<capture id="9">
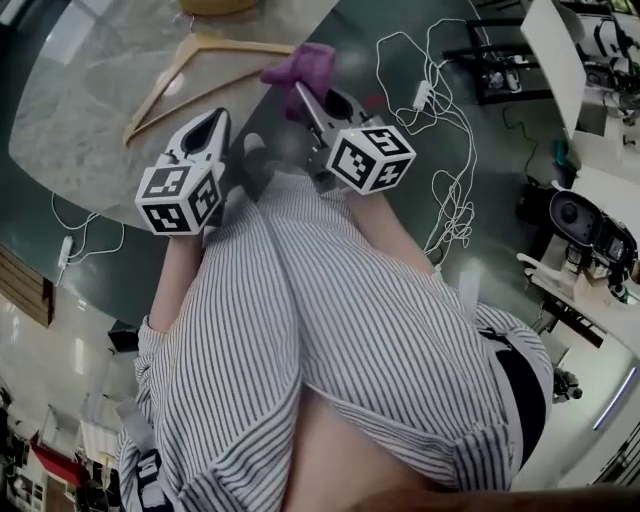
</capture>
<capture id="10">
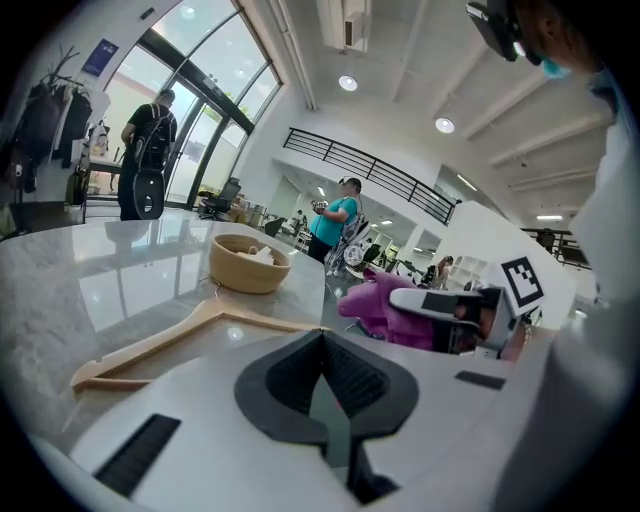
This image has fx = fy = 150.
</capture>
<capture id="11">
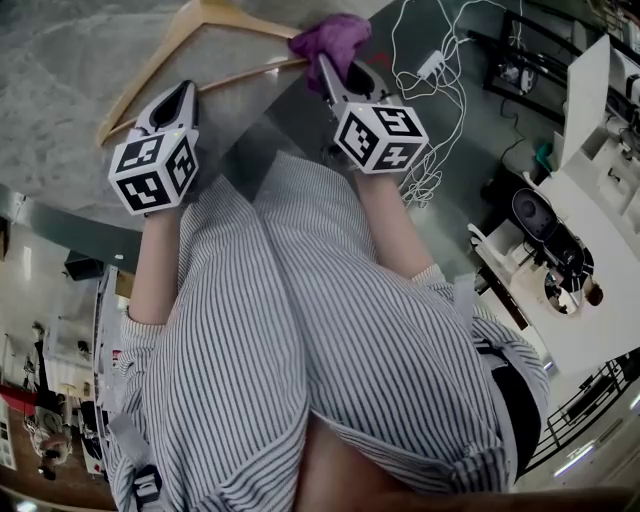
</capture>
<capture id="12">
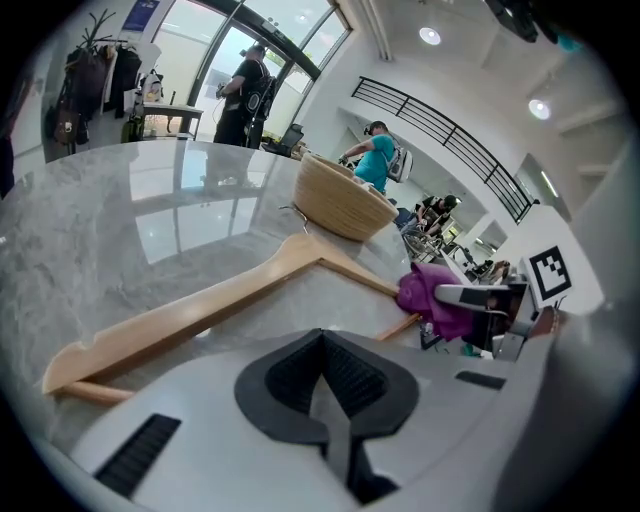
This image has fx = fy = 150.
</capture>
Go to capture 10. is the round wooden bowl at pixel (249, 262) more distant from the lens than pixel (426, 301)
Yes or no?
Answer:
yes
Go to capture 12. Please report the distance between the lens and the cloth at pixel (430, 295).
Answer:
Depth: 0.6 ft.
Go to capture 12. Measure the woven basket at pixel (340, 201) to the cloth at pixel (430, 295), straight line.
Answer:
Just about 0.7 ft.
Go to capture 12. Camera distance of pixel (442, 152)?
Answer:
That's 9.3 ft.
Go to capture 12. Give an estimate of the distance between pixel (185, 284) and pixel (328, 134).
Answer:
It comes to 18.9 ft.
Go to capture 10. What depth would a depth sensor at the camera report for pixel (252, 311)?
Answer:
Roughly 1.0 ft from the viewpoint.
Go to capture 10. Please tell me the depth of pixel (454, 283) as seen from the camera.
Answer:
Approximately 9.2 ft.
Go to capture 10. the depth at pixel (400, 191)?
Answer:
About 14.1 ft from the camera.
